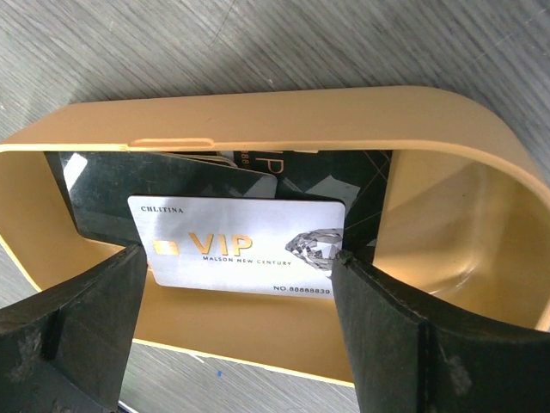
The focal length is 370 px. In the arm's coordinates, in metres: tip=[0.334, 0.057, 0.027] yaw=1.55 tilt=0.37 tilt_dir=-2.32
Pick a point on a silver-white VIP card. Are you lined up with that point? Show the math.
Silver-white VIP card: pixel (227, 244)
Where the gripper would land: (239, 251)
Error right in the image ≈ -0.005 m
Error up in the image ≈ 0.003 m
Image right, in the arm's axes = (cos(yaw), sin(yaw)) = (cos(1.55), sin(1.55)) = (0.021, 1.000)
Image up, in the arm's axes = (-sin(yaw), cos(yaw)) = (-1.000, 0.021)
Move = error right × image right + error up × image up = -0.005 × (0.021, 1.000) + 0.003 × (-1.000, 0.021) = (-0.003, -0.005) m
Target = tip + move = (0.334, 0.057) + (-0.003, -0.005) = (0.331, 0.052) m
Distance to move = √((-0.003)² + (-0.005)²) = 0.006 m
Lined up (within 0.02 m)? 0.006 < 0.02, so yes
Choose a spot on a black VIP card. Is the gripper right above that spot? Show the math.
Black VIP card: pixel (98, 176)
Where the gripper would land: (239, 251)
Error right in the image ≈ -0.057 m
Error up in the image ≈ 0.028 m
Image right, in the arm's axes = (cos(yaw), sin(yaw)) = (cos(1.55), sin(1.55)) = (0.021, 1.000)
Image up, in the arm's axes = (-sin(yaw), cos(yaw)) = (-1.000, 0.021)
Move = error right × image right + error up × image up = -0.057 × (0.021, 1.000) + 0.028 × (-1.000, 0.021) = (-0.029, -0.056) m
Target = tip + move = (0.334, 0.057) + (-0.029, -0.056) = (0.305, 0.001) m
Distance to move = √((-0.029)² + (-0.056)²) = 0.063 m
Lined up (within 0.02 m)? 0.063 ≥ 0.02, so no
